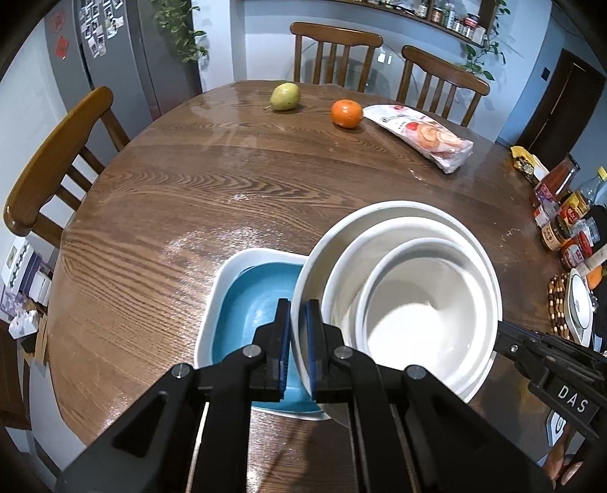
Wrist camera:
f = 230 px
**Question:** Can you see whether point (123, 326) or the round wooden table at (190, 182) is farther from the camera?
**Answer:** the round wooden table at (190, 182)

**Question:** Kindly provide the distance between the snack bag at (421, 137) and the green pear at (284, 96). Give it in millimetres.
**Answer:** 264 mm

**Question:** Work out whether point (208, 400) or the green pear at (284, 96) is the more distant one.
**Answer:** the green pear at (284, 96)

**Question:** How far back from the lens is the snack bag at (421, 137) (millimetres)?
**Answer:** 341 mm

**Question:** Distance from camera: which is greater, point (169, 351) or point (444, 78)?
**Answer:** point (444, 78)

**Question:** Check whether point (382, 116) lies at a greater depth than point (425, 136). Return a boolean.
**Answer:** true

